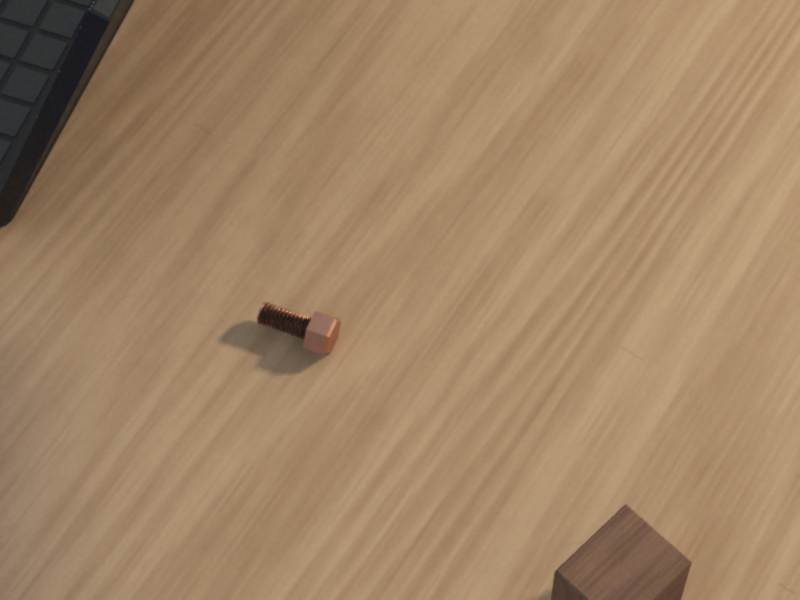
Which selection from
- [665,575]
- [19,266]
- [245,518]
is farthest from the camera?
[19,266]

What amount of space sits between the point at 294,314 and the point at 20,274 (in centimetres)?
12.1

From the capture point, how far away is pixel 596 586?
0.714 meters

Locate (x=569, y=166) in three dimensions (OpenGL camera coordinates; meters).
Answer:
(0.074, 0.058, -0.867)

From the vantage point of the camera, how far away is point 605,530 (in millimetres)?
725

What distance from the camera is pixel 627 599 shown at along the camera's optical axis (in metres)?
0.711

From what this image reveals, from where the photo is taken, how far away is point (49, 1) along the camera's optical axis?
2.957ft

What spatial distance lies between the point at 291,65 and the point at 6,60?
126mm

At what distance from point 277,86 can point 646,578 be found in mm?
299

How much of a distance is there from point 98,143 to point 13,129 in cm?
3.7

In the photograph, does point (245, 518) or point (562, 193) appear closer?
point (245, 518)

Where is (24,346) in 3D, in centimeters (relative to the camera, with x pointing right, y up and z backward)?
(-15.5, -1.9, -82.6)

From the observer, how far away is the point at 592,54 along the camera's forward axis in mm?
897

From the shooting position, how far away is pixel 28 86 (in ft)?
2.875

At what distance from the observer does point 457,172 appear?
86.6cm

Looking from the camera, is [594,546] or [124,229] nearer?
[594,546]

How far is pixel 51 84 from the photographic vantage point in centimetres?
87.8
